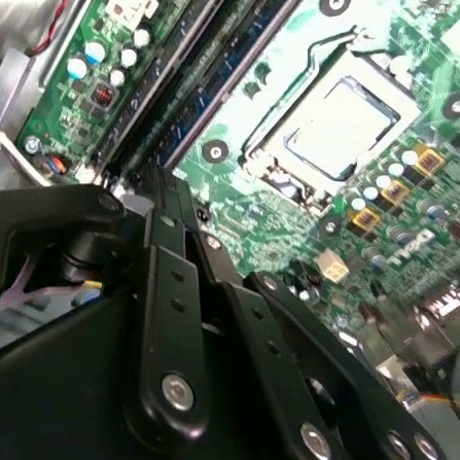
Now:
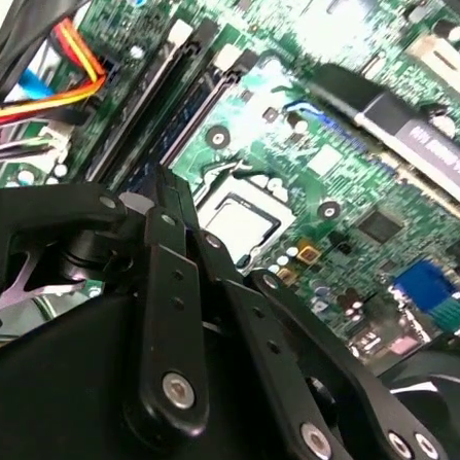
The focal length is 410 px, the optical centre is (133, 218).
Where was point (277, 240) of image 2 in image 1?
[390, 144]
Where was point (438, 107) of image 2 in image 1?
out of view
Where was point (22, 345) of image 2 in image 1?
on the gripper
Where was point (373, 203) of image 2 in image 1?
out of view
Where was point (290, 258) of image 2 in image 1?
[405, 167]
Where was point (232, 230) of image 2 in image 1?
[339, 127]
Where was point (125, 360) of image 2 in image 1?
on the gripper
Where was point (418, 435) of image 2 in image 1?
on the gripper
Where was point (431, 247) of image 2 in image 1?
out of view
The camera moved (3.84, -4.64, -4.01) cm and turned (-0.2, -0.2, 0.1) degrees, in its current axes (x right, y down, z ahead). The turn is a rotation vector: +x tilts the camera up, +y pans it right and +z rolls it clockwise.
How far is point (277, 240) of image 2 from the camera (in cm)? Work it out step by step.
Match in image 1: (390, 144)
Lens distortion: small
With the camera's turn undone = (390, 144) rotated by (0.2, 0.2, -0.1) degrees = (392, 142)
Parallax in x = 392 - 277 = 115 px
Pixels from centre = 392 - 133 = 259 px
Depth = (focal length * move right - pixels from centre * move ahead) / parallax = (410 * 3.84 - 259 * (-4.01)) / 115 = (1574.4 - (-1038.59)) / 115 = 2612.99 / 115 = 22.7 cm
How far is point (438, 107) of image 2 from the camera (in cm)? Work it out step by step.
Match in image 1: out of view, so can't triangulate
Depth: about 18.0 cm
